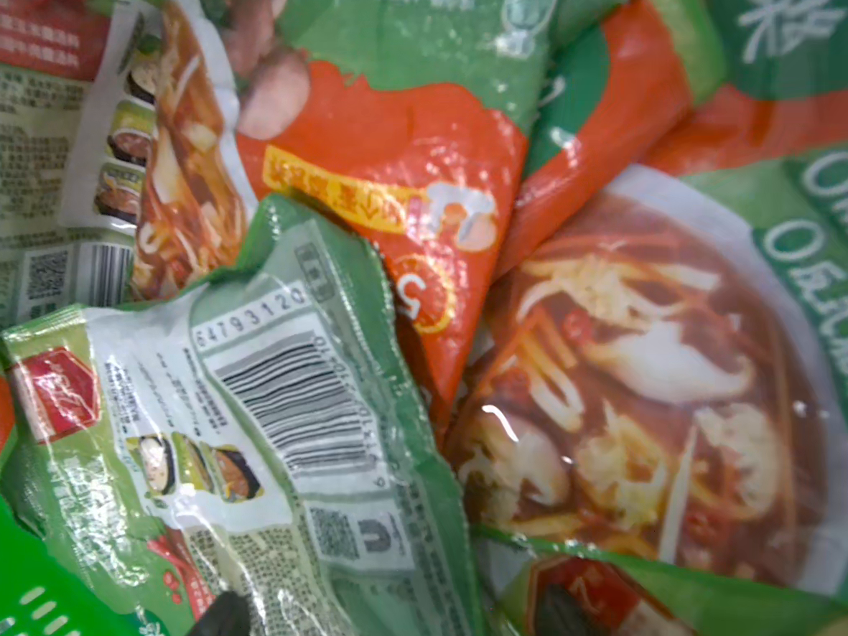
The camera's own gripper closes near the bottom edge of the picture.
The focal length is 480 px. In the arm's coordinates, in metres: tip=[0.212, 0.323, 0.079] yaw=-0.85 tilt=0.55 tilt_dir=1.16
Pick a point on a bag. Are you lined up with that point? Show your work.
Bag: at (777, 331)
Going straight down, the gripper lands at: (394, 603)
Error right in the picture ≈ 0.065 m
Error up in the picture ≈ 0.051 m
Picture right, in the arm's axes = (cos(yaw), sin(yaw)) = (cos(-0.85), sin(-0.85)) = (0.660, -0.751)
Picture up, in the arm's axes = (-sin(yaw), cos(yaw)) = (0.751, 0.660)
Move = error right · picture right + error up · picture up = 0.065 · (0.660, -0.751) + 0.051 · (0.751, 0.660) = (0.081, -0.015) m
Goal = tip + move = (0.212, 0.323) + (0.081, -0.015) = (0.293, 0.308) m
Distance to move = √(0.081² + (-0.015)²) = 0.082 m
Lined up (within 0.02 m)? 0.082 ≥ 0.02, so no
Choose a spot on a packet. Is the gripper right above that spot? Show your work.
Packet: at (352, 77)
Going straight down, the gripper lands at: (394, 603)
Error right in the picture ≈ -0.002 m
Error up in the picture ≈ 0.093 m
Picture right, in the arm's axes = (cos(yaw), sin(yaw)) = (cos(-0.85), sin(-0.85)) = (0.660, -0.751)
Picture up, in the arm's axes = (-sin(yaw), cos(yaw)) = (0.751, 0.660)
Move = error right · picture right + error up · picture up = -0.002 · (0.660, -0.751) + 0.093 · (0.751, 0.660) = (0.069, 0.063) m
Goal = tip + move = (0.212, 0.323) + (0.069, 0.063) = (0.281, 0.386) m
Distance to move = √(0.069² + 0.063²) = 0.093 m
Lined up (within 0.02 m)? 0.093 ≥ 0.02, so no
